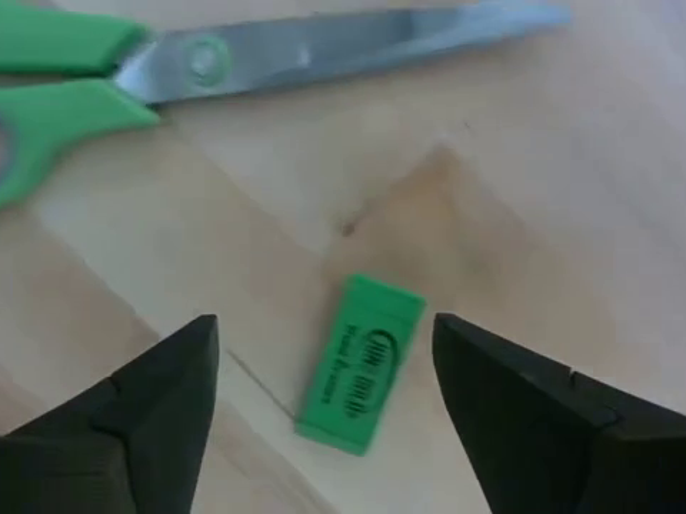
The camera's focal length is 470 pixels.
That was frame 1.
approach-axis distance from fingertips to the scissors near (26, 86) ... 4 cm
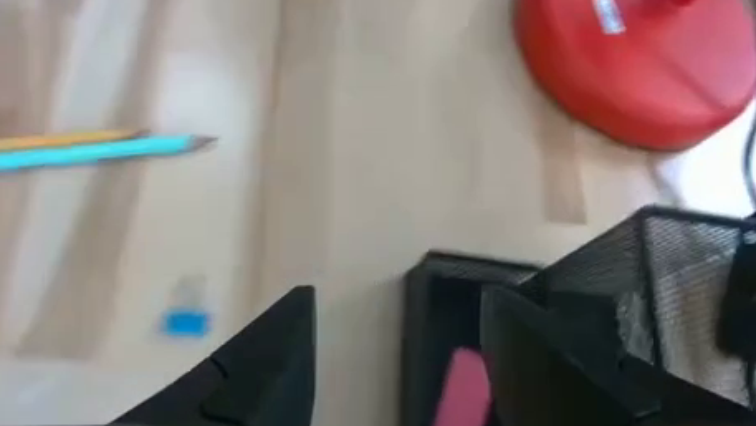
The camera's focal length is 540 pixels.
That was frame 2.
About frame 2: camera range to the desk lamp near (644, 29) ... 30 cm
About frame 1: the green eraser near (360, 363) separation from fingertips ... 2 cm
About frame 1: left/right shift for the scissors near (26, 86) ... left 8 cm
